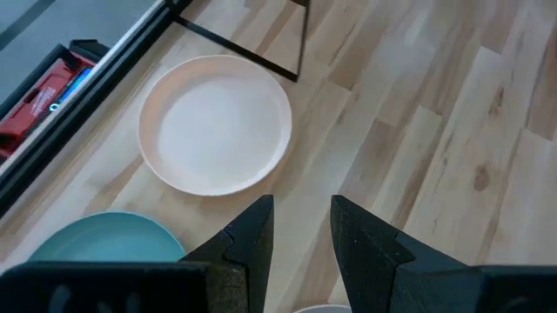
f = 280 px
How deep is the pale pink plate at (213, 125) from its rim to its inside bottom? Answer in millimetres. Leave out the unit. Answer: 16
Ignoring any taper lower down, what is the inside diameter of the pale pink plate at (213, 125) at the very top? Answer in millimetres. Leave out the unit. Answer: 178
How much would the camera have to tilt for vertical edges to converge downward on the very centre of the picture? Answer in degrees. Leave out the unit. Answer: 18
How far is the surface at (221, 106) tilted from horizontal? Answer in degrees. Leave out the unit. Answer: 0
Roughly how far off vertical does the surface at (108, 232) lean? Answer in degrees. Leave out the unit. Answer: 69
